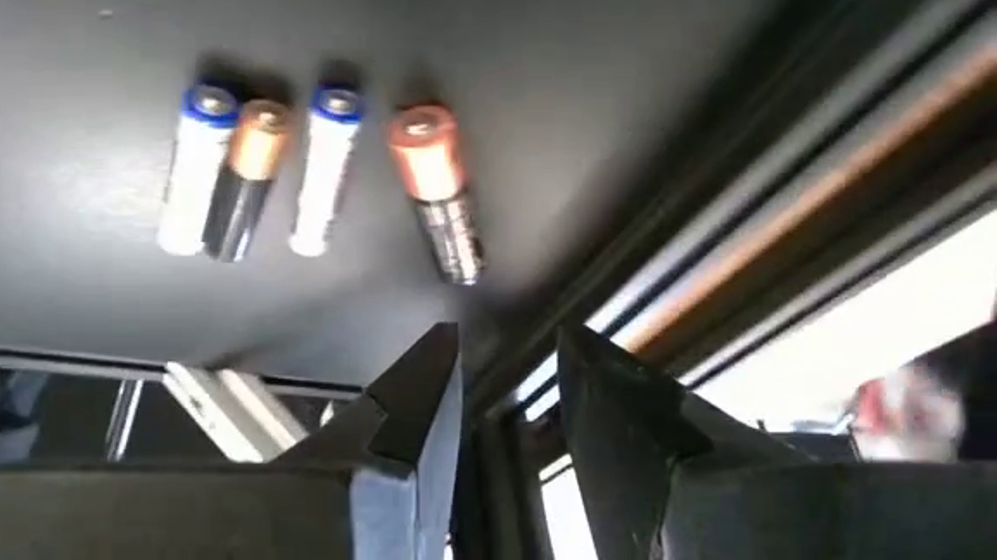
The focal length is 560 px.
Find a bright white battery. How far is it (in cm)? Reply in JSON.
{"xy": [208, 116], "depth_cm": 10.1}
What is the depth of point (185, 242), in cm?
12.6
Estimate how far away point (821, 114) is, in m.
0.12
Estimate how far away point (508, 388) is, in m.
0.20
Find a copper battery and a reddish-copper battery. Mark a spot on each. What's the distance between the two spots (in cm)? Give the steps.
Copper battery: pixel (258, 142), depth ≈ 10.6 cm
Reddish-copper battery: pixel (422, 127), depth ≈ 11.7 cm
Offset in the image plane ≈ 3.1 cm
Depth offset = 11.7 − 10.6 = 1.1 cm
Distance = √(offset in the image plane² + depth offset²) = √(3.1² + 1.1²) = 3.3 cm
